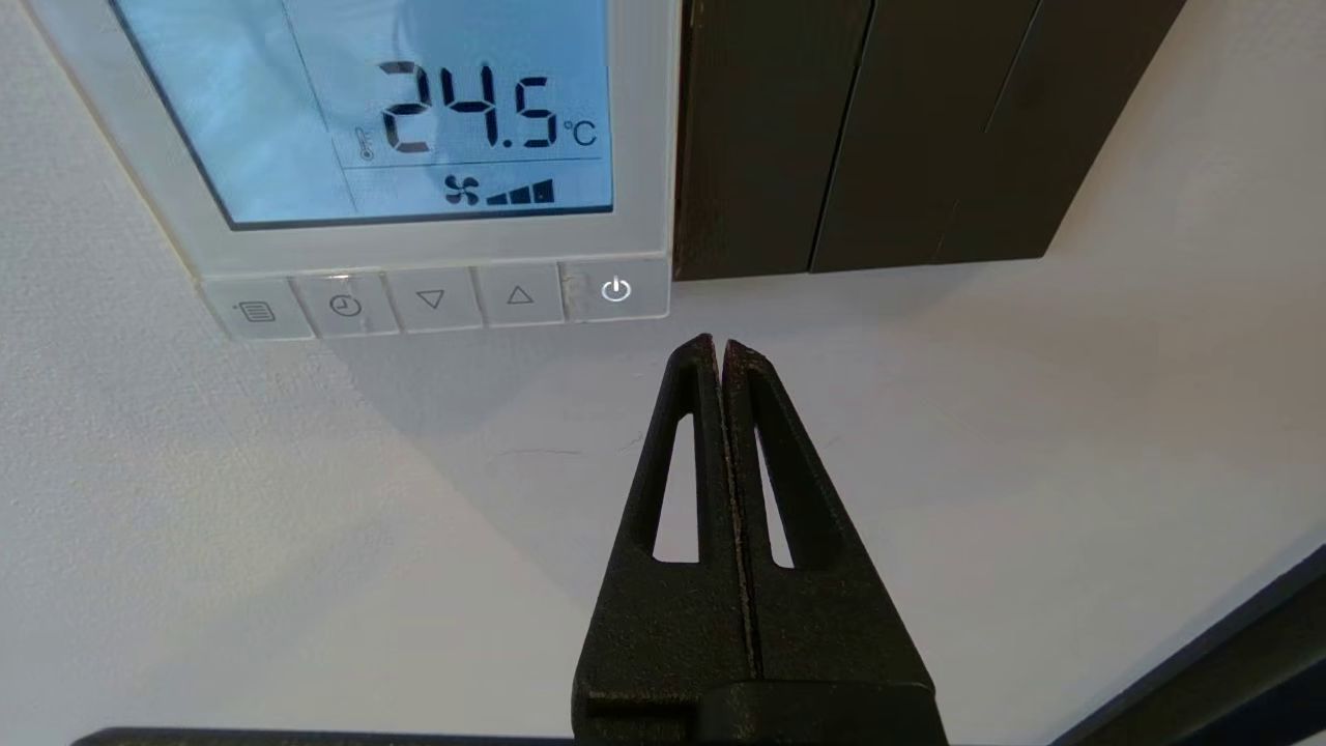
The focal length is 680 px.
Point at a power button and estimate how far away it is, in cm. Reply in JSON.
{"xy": [614, 289], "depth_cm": 13.0}
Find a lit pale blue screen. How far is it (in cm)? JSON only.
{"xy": [393, 114], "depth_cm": 10.1}
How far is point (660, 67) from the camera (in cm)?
10.1
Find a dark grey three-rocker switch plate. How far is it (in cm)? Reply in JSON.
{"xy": [882, 123], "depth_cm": 11.8}
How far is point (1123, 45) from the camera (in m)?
0.114
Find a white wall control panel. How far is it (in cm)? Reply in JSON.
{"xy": [643, 123], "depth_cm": 10.7}
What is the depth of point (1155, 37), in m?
0.113
